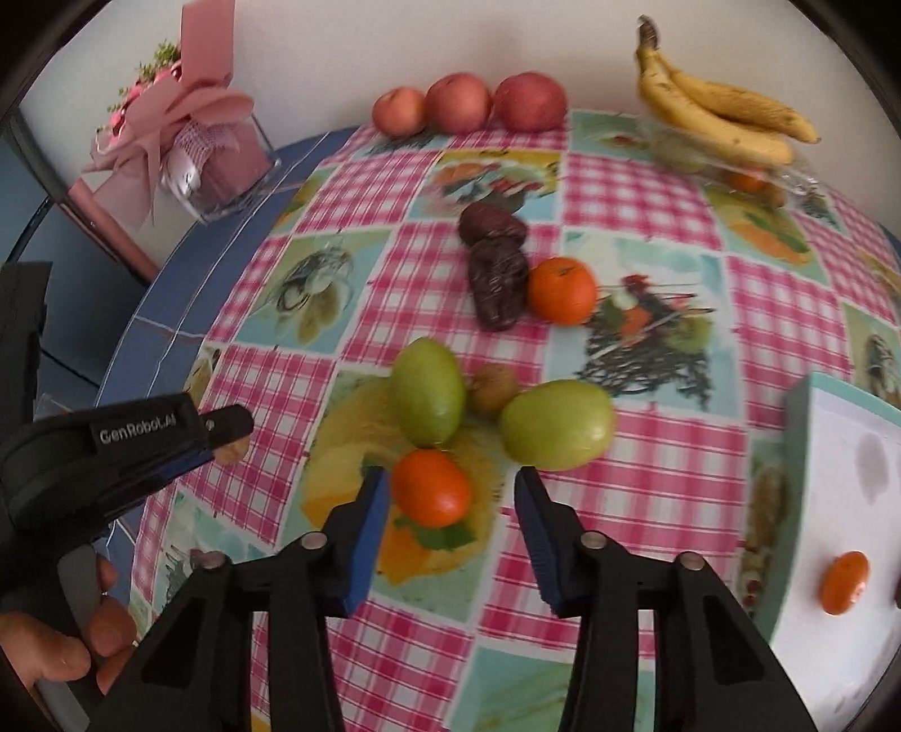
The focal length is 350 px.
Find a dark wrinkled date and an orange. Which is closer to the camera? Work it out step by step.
Dark wrinkled date: at (499, 268), depth ≈ 17.9 cm
Orange: at (429, 489), depth ≈ 13.6 cm
Compare the depths: 13.6 < 17.9
Answer: orange
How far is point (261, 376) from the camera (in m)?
0.225
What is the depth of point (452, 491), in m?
0.137
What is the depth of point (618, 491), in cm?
14.4
